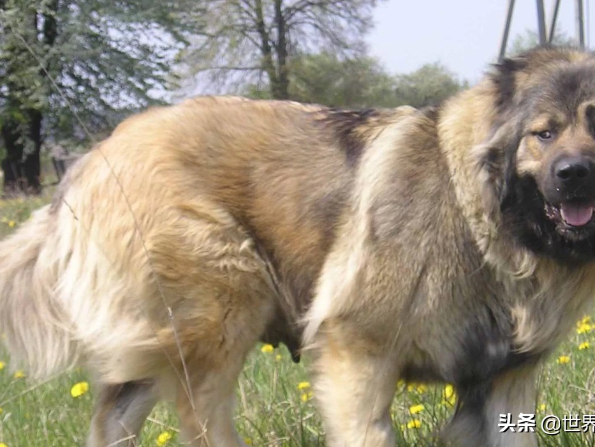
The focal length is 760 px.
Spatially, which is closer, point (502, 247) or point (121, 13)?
point (502, 247)

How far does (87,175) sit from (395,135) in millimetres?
1226

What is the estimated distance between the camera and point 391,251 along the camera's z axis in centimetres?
264

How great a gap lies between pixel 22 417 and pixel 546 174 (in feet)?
8.26

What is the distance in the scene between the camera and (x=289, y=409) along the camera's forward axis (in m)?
3.33

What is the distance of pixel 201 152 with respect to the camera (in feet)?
9.65

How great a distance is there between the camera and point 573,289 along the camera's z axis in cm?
270

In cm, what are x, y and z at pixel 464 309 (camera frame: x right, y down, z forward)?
(57, 29, 260)

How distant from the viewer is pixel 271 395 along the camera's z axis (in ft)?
11.7

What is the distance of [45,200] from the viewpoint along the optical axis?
9477 millimetres

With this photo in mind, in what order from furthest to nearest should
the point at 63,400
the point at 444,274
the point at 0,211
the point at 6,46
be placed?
the point at 6,46 → the point at 0,211 → the point at 63,400 → the point at 444,274

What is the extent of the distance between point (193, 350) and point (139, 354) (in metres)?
0.23

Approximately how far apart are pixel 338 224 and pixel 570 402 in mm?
1321

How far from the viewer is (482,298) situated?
262 cm

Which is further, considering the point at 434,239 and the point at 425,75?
the point at 425,75

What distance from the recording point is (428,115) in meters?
2.92

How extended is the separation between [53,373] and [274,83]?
25966 mm

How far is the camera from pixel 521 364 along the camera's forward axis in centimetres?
275

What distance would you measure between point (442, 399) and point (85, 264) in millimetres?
1615

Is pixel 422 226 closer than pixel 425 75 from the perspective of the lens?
Yes

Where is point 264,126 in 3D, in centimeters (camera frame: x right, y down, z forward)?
(-13, -39, 304)

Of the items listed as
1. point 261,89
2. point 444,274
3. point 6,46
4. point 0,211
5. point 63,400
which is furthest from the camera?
point 261,89

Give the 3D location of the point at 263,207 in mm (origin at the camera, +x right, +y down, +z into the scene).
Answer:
(-129, -62, 2903)
